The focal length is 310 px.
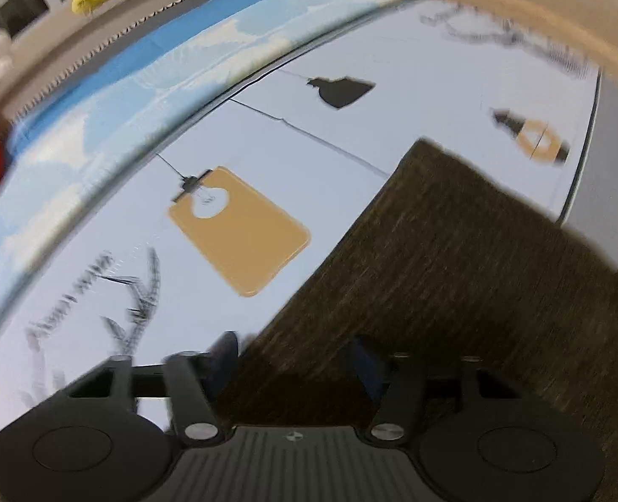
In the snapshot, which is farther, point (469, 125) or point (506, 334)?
point (469, 125)

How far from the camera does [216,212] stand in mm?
235

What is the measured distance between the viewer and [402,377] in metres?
0.081

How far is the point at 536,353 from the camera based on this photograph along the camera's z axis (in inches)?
4.89

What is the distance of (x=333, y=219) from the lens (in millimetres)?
213

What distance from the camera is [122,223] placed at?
0.251 m

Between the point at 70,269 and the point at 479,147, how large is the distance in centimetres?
37.8

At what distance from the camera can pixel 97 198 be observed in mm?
278

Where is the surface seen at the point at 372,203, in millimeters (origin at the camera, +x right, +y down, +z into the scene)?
(43, -33, 212)

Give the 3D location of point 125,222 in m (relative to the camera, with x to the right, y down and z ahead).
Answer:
(-0.163, -0.028, 0.250)

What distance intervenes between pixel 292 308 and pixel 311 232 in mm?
54

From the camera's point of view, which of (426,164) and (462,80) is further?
(462,80)

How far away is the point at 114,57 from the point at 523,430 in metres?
0.886

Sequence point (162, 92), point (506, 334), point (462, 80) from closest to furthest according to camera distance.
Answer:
point (506, 334)
point (462, 80)
point (162, 92)

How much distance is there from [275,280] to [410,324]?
0.087 m

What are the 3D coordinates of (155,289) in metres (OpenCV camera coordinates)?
(-0.111, 0.027, 0.209)

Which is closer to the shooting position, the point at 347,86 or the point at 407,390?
the point at 407,390

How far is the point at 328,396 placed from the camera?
0.456 ft

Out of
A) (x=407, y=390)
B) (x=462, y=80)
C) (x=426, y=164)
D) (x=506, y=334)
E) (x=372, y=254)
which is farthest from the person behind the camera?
(x=462, y=80)

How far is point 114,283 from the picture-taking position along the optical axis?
0.220 metres

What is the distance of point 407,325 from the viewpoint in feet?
0.493

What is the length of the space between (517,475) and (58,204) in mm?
423

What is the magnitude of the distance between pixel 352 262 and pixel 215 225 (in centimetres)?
10.5
